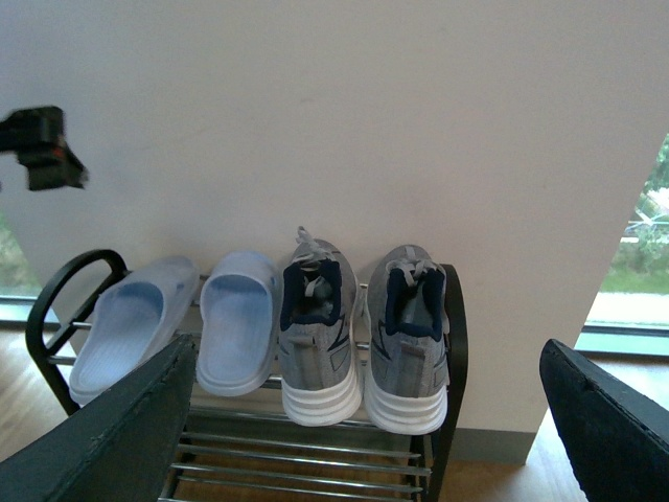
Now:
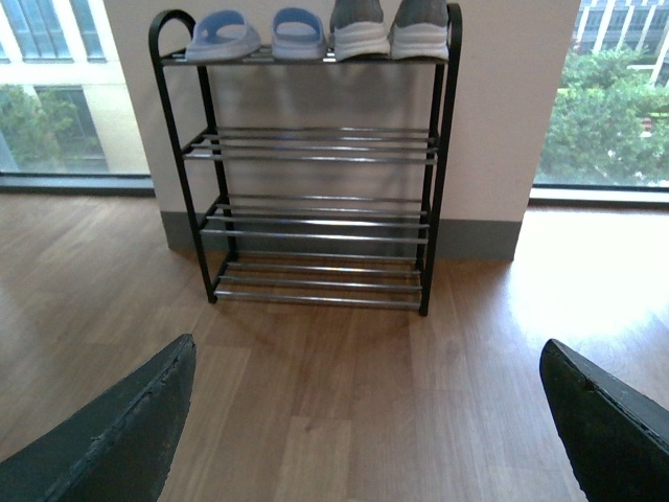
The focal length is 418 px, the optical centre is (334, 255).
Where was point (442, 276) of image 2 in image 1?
hidden
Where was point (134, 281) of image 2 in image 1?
hidden
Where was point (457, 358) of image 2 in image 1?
hidden
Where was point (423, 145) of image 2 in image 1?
hidden
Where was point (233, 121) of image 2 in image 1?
hidden
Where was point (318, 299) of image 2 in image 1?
hidden
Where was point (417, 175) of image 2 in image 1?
hidden
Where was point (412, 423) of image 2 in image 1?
hidden
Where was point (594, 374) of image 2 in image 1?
on the gripper
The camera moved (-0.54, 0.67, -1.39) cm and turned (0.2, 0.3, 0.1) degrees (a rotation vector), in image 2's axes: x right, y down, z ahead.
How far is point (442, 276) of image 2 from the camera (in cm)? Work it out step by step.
Match in image 1: hidden, so can't triangulate
Depth by eye ~ 105.0 cm
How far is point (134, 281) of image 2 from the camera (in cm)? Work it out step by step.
Match in image 1: hidden, so can't triangulate
Depth by eye ~ 104.8 cm
